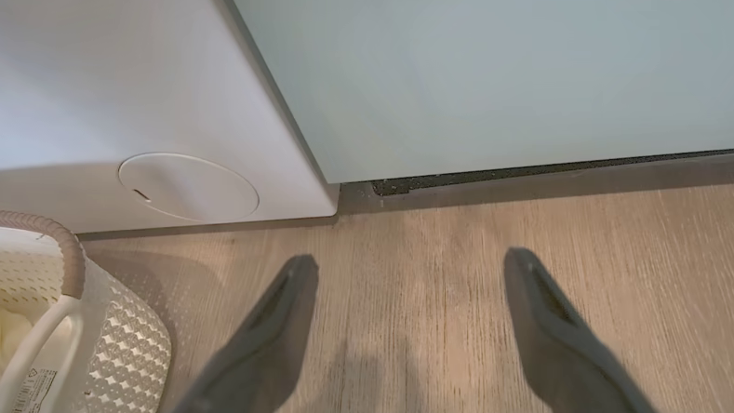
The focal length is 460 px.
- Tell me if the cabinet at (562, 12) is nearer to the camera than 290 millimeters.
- Yes
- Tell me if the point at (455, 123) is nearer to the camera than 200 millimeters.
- No
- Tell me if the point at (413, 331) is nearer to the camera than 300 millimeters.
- No
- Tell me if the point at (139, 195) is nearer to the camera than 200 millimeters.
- No
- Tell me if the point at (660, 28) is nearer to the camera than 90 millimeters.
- No
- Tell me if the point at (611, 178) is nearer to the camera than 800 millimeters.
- Yes
